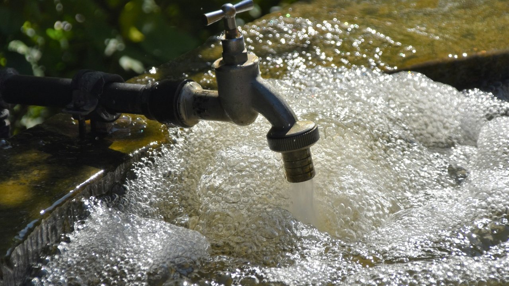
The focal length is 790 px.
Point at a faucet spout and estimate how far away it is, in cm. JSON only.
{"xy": [272, 107], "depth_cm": 48.6}
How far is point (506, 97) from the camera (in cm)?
69.0
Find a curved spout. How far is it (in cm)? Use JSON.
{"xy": [272, 105], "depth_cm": 48.6}
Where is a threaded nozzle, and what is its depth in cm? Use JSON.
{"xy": [299, 165], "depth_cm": 49.2}
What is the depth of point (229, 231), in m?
0.507
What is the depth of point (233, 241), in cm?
49.6
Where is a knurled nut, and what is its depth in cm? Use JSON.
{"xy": [294, 141], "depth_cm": 47.5}
